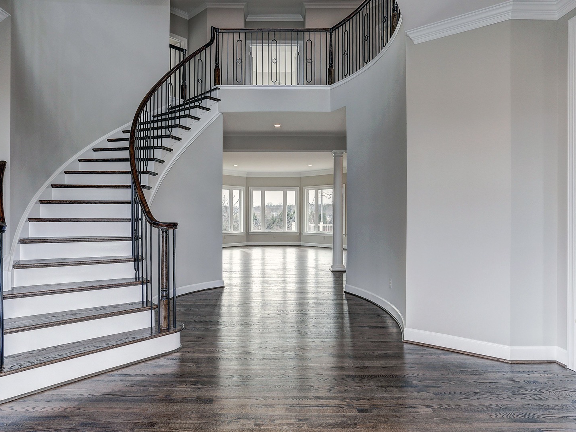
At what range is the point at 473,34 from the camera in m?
3.49

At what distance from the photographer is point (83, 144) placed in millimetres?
5517

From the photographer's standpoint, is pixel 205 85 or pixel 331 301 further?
pixel 205 85

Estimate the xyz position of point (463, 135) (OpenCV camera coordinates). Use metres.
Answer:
(1.47, -0.68, 3.53)

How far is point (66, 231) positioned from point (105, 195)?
0.70 metres

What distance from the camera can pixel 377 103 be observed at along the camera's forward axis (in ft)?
16.5

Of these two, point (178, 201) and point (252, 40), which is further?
point (252, 40)

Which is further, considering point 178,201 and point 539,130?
point 178,201

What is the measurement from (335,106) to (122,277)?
388 cm

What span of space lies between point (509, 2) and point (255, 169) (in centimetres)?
1111

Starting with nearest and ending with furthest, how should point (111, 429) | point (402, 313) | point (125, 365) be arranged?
point (111, 429), point (125, 365), point (402, 313)

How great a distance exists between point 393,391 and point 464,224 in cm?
158

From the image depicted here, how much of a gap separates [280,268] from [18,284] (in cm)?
562

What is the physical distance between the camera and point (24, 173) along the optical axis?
416 cm

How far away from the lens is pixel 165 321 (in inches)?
136

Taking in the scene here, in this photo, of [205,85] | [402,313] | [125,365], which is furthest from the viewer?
[205,85]

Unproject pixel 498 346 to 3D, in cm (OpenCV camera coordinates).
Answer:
(169, 105, 339)

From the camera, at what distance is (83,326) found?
123 inches

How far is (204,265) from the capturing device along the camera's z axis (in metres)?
6.07

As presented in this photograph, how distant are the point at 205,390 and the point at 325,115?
472cm

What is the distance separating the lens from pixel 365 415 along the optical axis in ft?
7.82

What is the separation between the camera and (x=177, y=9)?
828 cm

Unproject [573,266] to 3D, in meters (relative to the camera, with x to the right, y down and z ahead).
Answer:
(2.12, 0.38, 3.15)
